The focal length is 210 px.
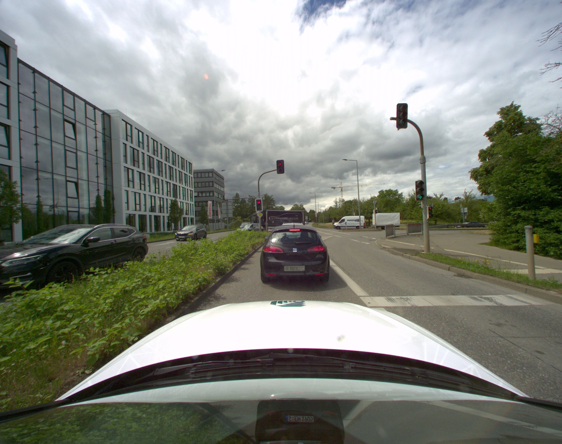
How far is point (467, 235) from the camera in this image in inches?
669

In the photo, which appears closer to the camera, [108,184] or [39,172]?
[39,172]

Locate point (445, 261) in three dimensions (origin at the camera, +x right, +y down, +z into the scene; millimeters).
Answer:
(5099, 1281, 6661)

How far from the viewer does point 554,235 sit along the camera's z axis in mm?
8054

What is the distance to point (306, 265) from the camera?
4.79 meters

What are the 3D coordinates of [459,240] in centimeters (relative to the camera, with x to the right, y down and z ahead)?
(1160, 130, 1396)

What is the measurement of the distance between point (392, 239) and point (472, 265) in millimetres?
10133

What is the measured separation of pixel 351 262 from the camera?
304 inches

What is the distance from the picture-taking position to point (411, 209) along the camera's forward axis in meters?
47.2

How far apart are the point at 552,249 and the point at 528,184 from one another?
8.97 feet

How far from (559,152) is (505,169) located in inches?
64.2

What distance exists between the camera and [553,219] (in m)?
8.13

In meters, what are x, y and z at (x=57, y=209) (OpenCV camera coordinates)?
(-25.17, -1.24, 23.25)

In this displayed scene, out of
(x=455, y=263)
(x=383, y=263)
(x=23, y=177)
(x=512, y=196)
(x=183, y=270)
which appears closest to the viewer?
(x=183, y=270)

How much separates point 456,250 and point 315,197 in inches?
2257

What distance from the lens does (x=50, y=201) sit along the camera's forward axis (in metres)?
26.6

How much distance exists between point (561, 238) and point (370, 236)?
37.6ft

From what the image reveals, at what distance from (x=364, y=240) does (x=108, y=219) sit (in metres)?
33.6

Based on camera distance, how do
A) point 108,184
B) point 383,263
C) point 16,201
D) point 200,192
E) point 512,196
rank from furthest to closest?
point 200,192
point 108,184
point 16,201
point 512,196
point 383,263

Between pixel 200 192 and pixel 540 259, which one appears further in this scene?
pixel 200 192

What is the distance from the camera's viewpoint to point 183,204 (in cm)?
4956

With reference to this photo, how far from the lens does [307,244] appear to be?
4.95m

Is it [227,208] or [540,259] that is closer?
[540,259]
